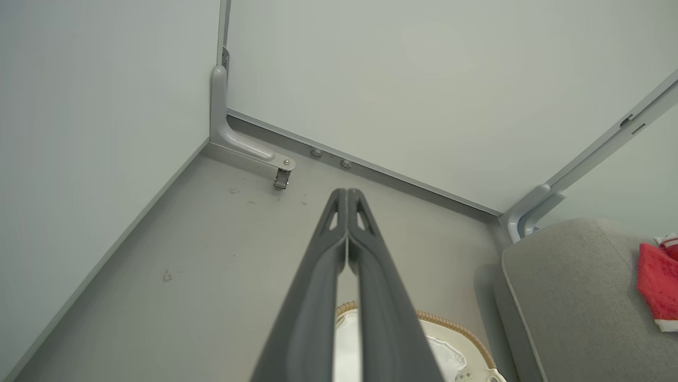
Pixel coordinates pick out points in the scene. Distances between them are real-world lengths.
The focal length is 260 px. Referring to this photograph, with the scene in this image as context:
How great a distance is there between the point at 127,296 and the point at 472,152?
823mm

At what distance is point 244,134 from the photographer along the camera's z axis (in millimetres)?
770

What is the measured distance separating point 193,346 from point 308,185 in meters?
0.44

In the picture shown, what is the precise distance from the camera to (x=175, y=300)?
430 mm

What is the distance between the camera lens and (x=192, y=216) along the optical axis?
0.54 meters

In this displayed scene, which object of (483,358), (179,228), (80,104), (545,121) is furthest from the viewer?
(545,121)

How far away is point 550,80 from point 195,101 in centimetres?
75.2

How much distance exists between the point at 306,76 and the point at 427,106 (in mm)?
304

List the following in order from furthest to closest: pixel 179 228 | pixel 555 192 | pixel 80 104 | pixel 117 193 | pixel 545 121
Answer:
pixel 555 192, pixel 545 121, pixel 179 228, pixel 117 193, pixel 80 104

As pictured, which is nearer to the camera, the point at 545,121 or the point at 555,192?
the point at 545,121

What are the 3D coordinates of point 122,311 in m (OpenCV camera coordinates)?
(-0.342, 0.204, 0.391)

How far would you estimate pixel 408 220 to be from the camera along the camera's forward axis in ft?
2.54

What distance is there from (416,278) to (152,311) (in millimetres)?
552

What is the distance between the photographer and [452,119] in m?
0.65

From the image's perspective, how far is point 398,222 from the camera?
75.4 centimetres

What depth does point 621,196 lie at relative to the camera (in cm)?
74.6

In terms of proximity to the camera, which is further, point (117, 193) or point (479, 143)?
point (479, 143)

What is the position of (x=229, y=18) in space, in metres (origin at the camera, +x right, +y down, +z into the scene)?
(-0.233, -0.352, 0.542)

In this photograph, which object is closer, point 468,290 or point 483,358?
point 483,358

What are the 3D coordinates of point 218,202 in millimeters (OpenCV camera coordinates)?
(-274, 46, 586)

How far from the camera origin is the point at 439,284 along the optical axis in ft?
2.15

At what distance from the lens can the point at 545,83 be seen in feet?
1.86

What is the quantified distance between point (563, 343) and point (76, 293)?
0.77 meters
